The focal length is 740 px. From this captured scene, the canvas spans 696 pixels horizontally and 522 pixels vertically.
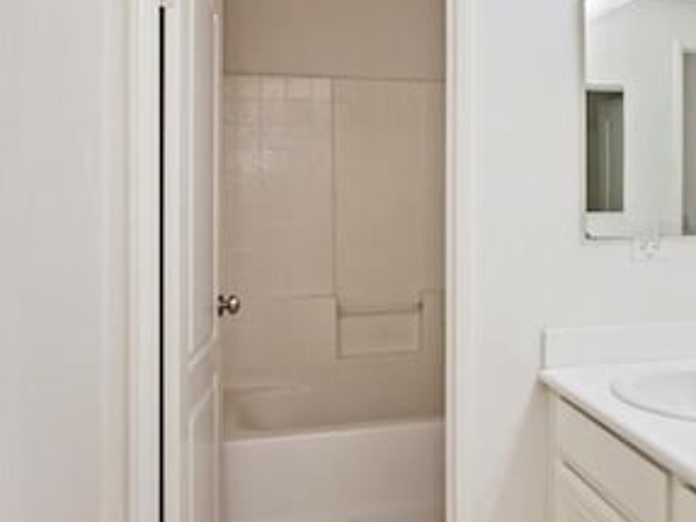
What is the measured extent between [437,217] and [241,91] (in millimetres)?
1043

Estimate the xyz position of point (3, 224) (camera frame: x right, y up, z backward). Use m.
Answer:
(-0.32, 0.04, -0.81)

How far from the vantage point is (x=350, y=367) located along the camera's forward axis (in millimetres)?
3549

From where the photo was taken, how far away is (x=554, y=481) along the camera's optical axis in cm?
192

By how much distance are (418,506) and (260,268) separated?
49.7 inches

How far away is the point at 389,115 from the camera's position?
350 cm

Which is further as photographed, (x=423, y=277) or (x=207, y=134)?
(x=423, y=277)

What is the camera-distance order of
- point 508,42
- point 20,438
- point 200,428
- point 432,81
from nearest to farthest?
point 20,438, point 508,42, point 200,428, point 432,81

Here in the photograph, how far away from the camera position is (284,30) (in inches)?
134

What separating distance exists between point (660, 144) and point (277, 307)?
2026 millimetres

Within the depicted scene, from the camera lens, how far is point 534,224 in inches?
75.6

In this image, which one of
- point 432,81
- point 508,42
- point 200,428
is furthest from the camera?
point 432,81

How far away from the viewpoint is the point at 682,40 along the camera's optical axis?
1.92m

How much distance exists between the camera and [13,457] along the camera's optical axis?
0.83 meters

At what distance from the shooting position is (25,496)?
0.90 m

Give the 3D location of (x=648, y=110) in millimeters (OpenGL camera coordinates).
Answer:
(834, 419, -1926)

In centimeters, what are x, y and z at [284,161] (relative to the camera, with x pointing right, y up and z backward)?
(-26, 46, -347)

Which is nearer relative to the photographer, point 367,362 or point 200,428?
point 200,428

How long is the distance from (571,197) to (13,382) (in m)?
1.45

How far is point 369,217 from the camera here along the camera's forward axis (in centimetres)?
353

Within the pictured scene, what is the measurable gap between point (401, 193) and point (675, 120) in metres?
1.73

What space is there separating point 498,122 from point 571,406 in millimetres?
749

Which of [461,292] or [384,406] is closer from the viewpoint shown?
[461,292]
